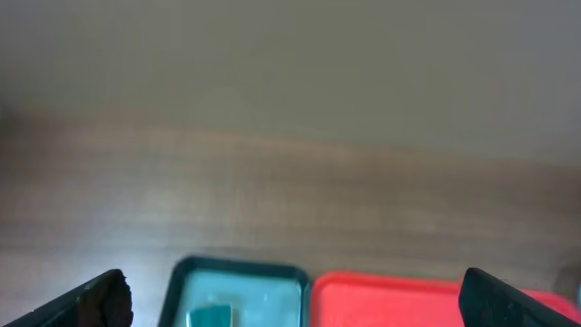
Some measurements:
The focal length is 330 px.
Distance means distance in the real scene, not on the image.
Q1. Any idea how far the point at (159, 141) is from the point at (62, 308)?
A1. 60.3 centimeters

Q2. Please report the distance between the lens and the point at (147, 180).
A2. 57.8 centimeters

Q3. how far is the point at (182, 227) from the point at (319, 75) in real life
A3. 33.0 centimeters

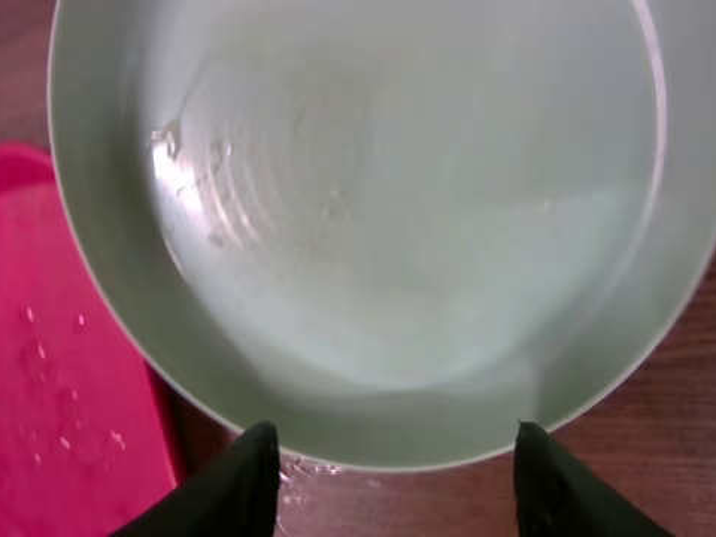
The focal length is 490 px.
Q4. Any idea how far the point at (46, 339) is from the point at (173, 430)?
A4. 7.8 centimeters

Q5. Please report the distance between the lens and the point at (173, 430).
A5. 20.0 centimeters

Q6. how far is the point at (433, 149) from the point at (254, 270) in real life
A6. 7.7 centimeters

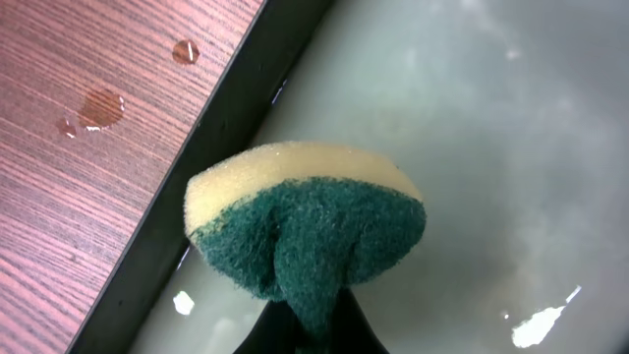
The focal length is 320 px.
Q7. Any idea how far the point at (323, 283) is from the point at (350, 135)?
A7. 6.6 centimeters

Q8. Please report the distance between the lens and the point at (161, 275).
A8. 12.1 centimeters

Q9. how far is the point at (194, 257) from the point at (106, 302) in real life
A9. 3.8 centimeters

